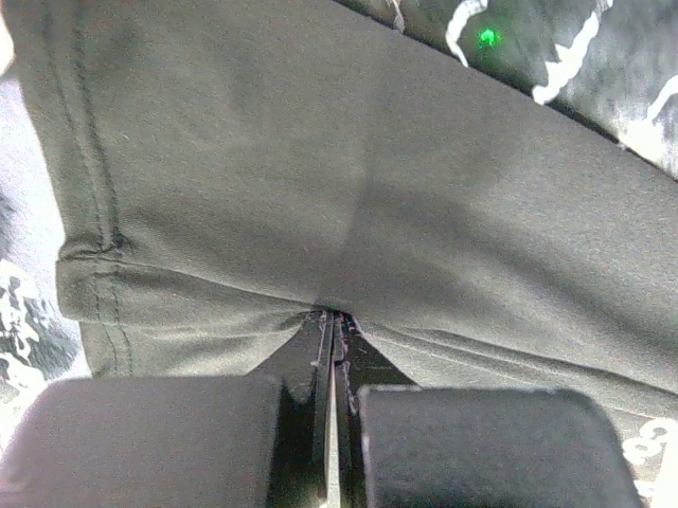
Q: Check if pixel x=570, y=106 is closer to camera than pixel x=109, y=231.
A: yes
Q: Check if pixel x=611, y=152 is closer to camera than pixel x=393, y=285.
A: yes
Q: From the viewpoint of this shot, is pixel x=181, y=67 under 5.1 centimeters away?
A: no
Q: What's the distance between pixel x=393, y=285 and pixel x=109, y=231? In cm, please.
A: Measured point to point, pixel x=393, y=285 and pixel x=109, y=231 are 10.1 centimeters apart.
